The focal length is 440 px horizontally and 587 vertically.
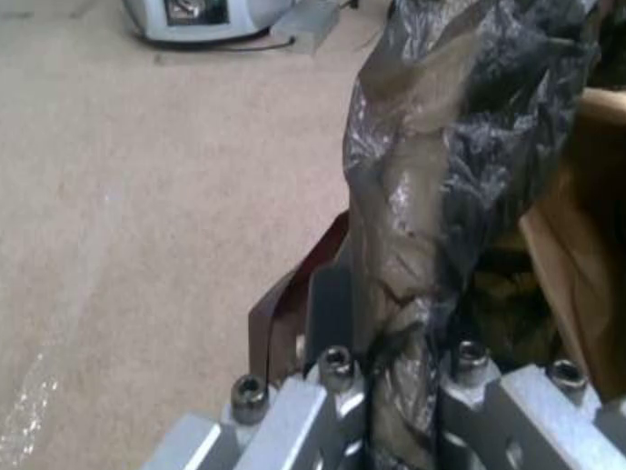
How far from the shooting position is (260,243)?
78.8 centimetres

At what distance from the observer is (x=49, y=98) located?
3.839 ft

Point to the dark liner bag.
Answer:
(467, 118)

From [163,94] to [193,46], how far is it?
0.258 m

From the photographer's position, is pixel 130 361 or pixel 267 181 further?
pixel 267 181

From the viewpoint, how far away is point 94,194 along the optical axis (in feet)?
2.966

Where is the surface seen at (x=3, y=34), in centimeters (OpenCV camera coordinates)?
(-95.9, -46.8, 145.1)

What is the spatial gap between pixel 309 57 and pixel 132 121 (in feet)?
1.655

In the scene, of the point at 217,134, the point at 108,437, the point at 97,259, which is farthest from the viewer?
the point at 217,134

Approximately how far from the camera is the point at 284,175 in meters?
0.923

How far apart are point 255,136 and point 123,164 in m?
0.281

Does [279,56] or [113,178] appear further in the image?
[279,56]

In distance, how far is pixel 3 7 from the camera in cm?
160.8

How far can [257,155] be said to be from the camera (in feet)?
3.189

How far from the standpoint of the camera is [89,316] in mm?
697

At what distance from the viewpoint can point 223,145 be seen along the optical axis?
1003 mm

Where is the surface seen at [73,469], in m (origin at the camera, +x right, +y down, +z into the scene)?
(-0.281, 0.207, 0.541)

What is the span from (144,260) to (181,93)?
1.668ft
